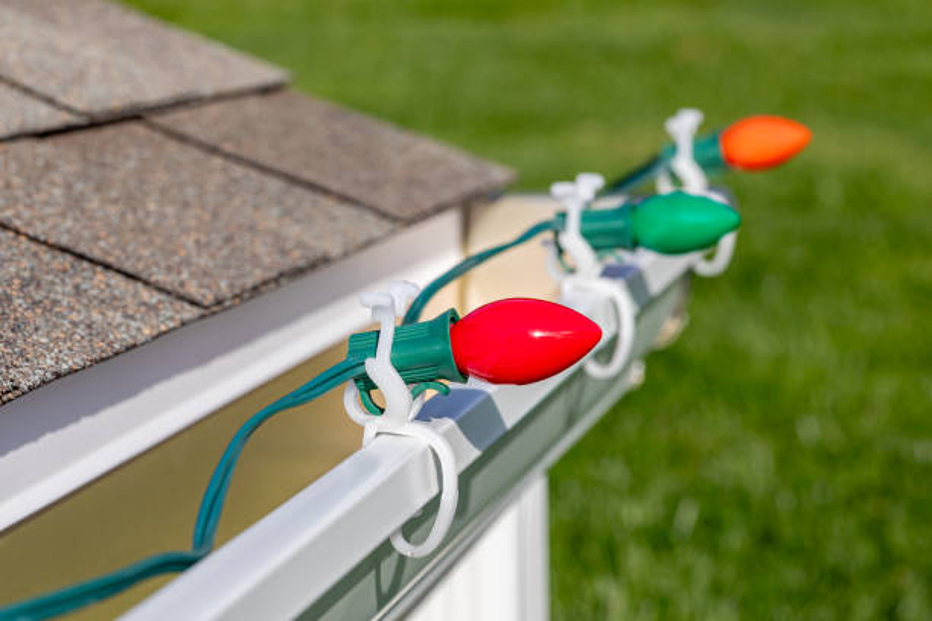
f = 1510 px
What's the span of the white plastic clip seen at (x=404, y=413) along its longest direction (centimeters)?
9.5 cm

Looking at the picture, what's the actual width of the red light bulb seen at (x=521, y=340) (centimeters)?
3.0 cm

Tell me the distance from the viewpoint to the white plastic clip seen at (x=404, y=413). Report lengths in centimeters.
55.2 cm

